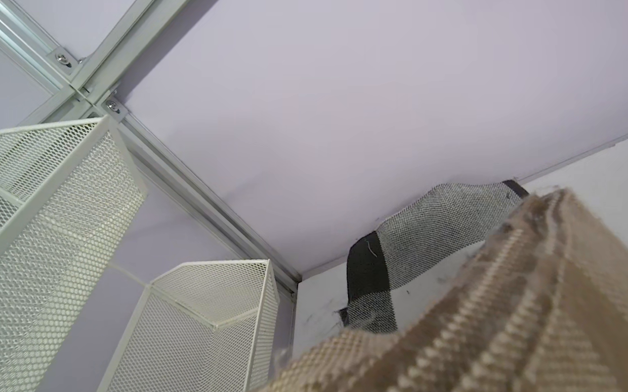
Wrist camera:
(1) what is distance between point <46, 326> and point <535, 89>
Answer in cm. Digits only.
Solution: 47.6
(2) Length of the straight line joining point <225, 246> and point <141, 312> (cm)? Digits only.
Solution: 19.1
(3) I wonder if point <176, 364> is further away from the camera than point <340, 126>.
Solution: No
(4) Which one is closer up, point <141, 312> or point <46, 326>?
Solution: point <46, 326>
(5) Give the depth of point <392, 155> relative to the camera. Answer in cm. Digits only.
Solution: 44.8
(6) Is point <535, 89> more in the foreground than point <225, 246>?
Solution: Yes
